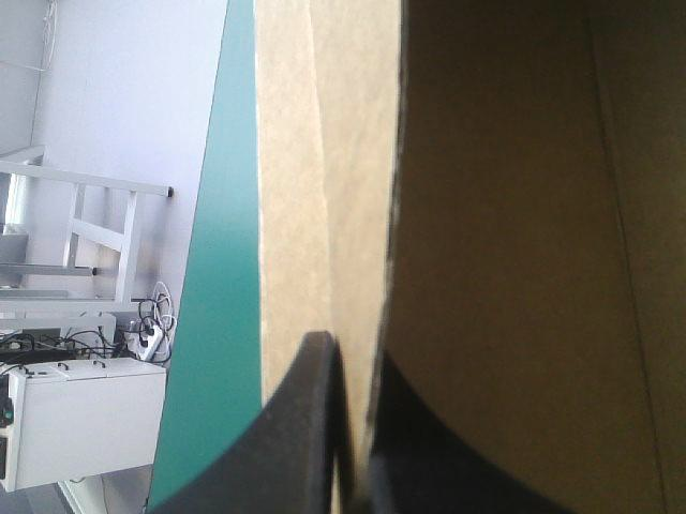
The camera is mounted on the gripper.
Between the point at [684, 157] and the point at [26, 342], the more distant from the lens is the point at [26, 342].
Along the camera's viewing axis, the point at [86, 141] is 9.7 ft out.
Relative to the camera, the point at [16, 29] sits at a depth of 11.4 ft.
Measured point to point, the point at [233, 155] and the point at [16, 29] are 12.5 ft apart.
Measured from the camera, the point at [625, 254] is 0.7 ft away.
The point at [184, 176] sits 7.0 ft from the camera.
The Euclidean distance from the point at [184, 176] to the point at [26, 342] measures 3.3 ft.
